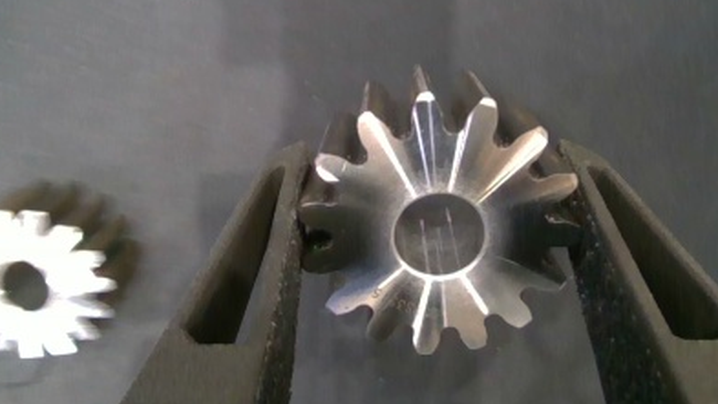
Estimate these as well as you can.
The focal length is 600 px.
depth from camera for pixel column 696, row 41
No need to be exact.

16 cm.

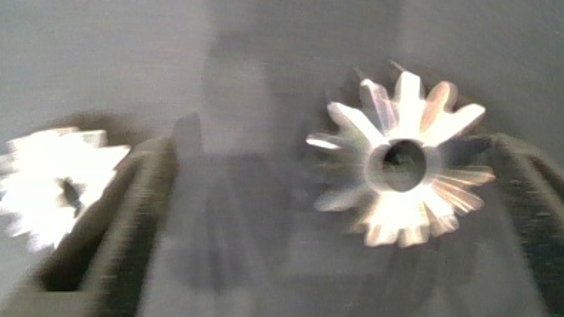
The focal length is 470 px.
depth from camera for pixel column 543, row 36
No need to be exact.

14 cm.

